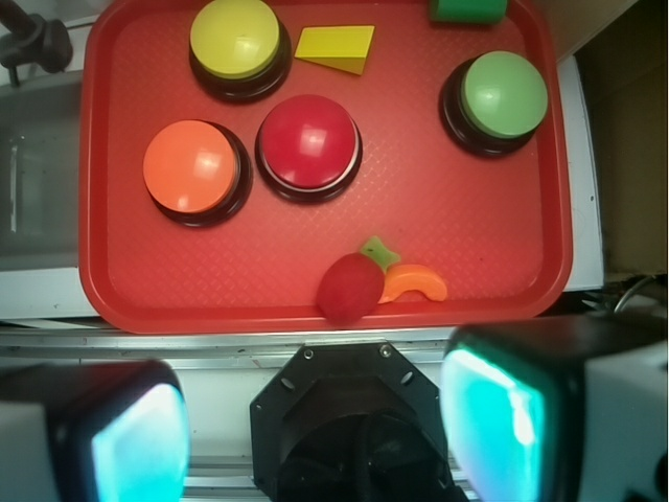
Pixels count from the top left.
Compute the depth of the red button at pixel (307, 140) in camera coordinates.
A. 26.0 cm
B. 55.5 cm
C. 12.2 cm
A

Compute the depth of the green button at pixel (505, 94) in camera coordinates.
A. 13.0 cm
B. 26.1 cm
B

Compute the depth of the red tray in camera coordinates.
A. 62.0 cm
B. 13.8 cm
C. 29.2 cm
C

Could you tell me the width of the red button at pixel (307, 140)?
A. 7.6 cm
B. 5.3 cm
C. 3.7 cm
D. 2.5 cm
A

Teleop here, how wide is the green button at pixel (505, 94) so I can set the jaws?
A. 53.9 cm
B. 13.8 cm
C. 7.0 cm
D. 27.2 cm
C

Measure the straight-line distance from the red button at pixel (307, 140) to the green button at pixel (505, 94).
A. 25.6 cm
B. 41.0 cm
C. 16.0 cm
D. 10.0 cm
C

